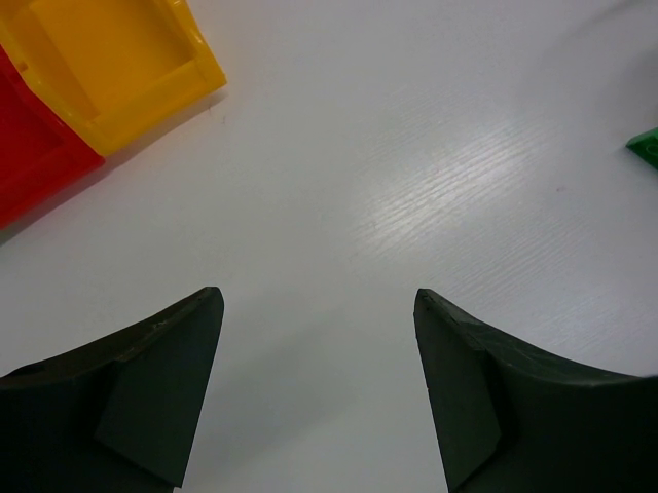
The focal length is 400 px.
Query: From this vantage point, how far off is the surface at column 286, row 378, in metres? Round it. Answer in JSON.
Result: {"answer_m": 0.34}
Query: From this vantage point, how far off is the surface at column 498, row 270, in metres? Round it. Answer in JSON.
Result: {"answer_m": 0.34}
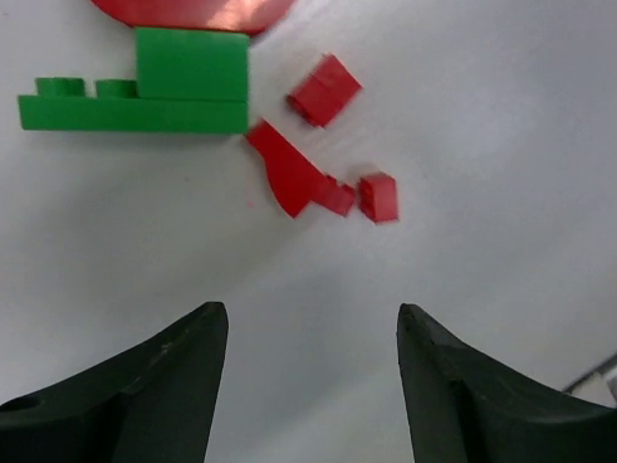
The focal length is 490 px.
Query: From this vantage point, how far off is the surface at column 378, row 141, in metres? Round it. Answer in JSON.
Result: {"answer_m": 0.19}
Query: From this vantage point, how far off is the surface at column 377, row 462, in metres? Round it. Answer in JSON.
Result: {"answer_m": 0.24}
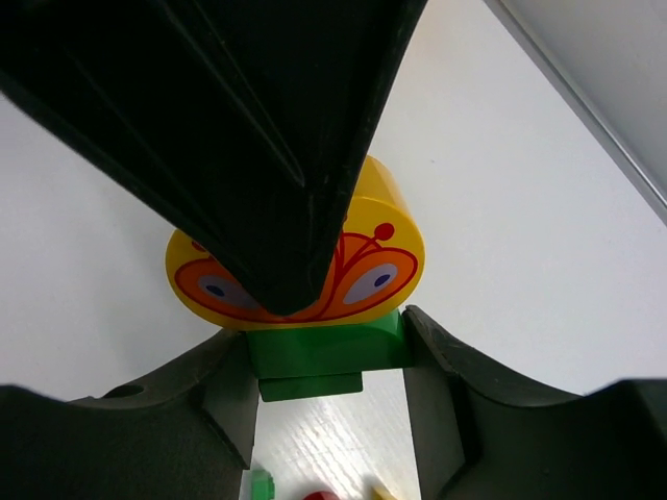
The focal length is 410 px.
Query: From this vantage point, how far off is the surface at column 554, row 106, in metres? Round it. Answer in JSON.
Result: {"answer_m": 0.43}
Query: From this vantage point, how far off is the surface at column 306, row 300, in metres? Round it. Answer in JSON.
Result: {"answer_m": 0.10}
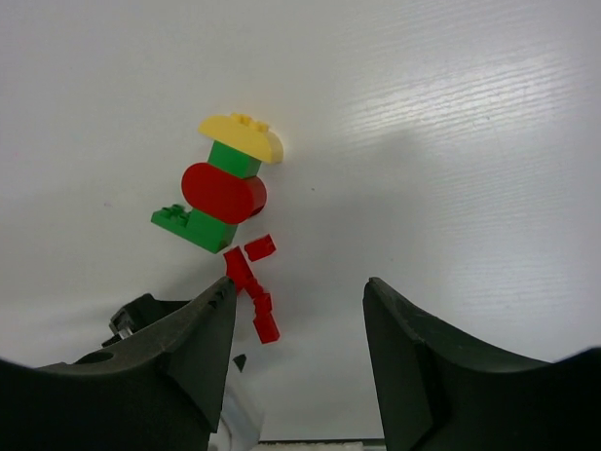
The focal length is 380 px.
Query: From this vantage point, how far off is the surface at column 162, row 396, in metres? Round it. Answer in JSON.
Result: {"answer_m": 0.07}
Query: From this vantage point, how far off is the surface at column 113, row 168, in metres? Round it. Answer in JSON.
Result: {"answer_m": 0.35}
